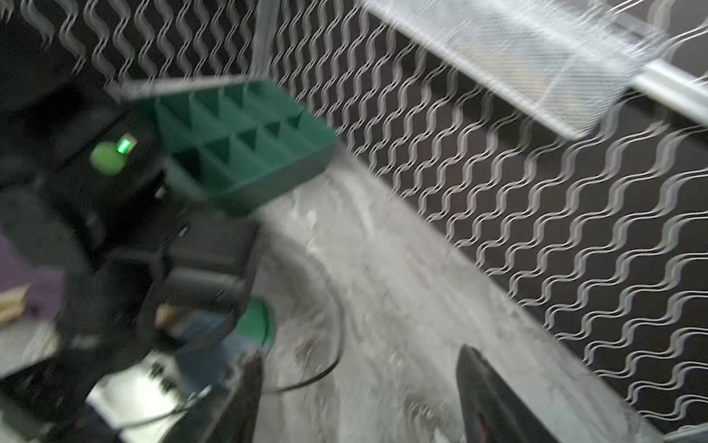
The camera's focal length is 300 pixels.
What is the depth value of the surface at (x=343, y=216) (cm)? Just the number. 57.5
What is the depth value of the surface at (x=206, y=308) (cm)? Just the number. 21.3
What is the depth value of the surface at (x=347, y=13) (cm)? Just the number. 65.1
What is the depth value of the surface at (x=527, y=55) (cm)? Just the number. 36.0
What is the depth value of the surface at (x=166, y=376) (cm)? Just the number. 23.7
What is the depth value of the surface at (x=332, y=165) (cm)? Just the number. 67.2
